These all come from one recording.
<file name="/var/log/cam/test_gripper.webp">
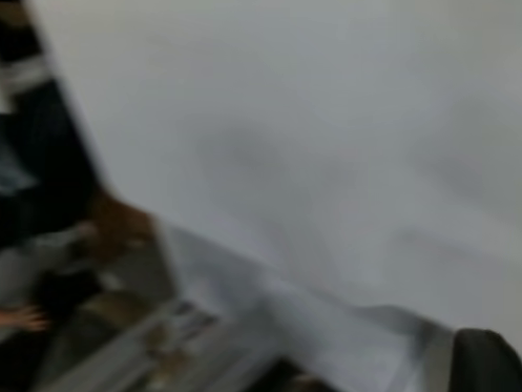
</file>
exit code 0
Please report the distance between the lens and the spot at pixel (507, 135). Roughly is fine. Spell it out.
thirty-six centimetres

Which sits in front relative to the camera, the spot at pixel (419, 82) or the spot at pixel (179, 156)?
the spot at pixel (419, 82)

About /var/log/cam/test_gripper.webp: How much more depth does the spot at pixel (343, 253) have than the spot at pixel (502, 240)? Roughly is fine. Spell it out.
thirteen centimetres

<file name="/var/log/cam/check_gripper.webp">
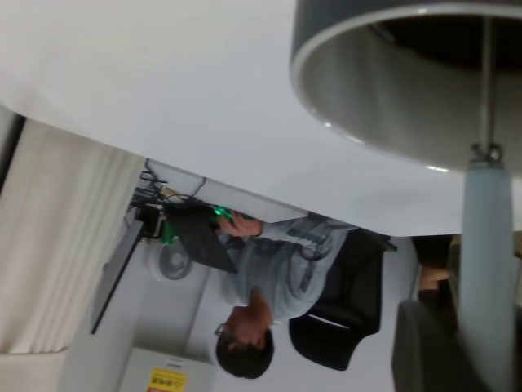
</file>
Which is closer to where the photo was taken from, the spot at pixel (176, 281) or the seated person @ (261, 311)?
the seated person @ (261, 311)

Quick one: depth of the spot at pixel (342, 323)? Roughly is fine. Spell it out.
two hundred twenty-five centimetres

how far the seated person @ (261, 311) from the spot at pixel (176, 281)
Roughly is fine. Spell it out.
one hundred nineteen centimetres

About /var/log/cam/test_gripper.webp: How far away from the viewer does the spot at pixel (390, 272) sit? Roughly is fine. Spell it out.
fifty centimetres

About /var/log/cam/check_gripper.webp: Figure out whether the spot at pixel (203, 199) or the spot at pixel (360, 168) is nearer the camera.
the spot at pixel (360, 168)

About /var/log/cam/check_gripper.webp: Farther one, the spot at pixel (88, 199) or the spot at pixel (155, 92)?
the spot at pixel (88, 199)

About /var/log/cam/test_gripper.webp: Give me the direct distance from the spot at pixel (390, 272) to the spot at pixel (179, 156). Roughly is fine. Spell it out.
twenty-five centimetres

